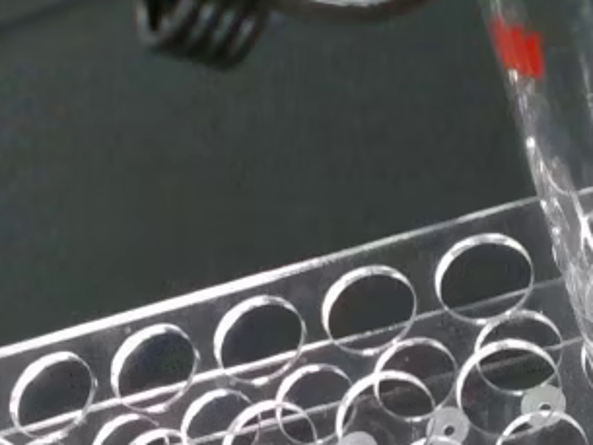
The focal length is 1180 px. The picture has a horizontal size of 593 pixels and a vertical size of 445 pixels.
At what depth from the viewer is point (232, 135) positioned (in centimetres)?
36.6

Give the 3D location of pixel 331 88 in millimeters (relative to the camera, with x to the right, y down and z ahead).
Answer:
(11, -41, 361)

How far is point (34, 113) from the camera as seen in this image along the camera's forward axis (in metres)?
0.403

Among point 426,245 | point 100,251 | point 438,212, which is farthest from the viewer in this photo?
point 100,251

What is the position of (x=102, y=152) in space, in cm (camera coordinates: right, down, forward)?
(-6.2, -2.2, 38.3)

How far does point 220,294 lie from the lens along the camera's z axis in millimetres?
248

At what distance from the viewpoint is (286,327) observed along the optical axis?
30.3cm

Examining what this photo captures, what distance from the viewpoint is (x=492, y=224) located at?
236 millimetres

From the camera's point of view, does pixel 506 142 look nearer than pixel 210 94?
Yes

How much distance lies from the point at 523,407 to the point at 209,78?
0.545 feet

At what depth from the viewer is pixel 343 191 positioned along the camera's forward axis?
0.339 meters

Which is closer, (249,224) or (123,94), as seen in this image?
(249,224)

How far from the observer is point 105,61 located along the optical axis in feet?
1.325

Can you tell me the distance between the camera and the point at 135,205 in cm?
36.6

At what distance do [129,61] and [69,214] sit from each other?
0.195 feet

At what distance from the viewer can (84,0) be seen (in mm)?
424

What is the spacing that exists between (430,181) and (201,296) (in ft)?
0.337

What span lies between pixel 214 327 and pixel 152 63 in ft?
0.549

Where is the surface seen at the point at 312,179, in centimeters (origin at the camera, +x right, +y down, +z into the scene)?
(0.5, -1.2, 34.6)

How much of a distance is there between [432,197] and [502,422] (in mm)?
81

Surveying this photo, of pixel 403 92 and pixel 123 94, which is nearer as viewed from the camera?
pixel 403 92

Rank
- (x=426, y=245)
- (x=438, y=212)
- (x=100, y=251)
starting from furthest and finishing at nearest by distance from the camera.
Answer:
(x=100, y=251), (x=438, y=212), (x=426, y=245)
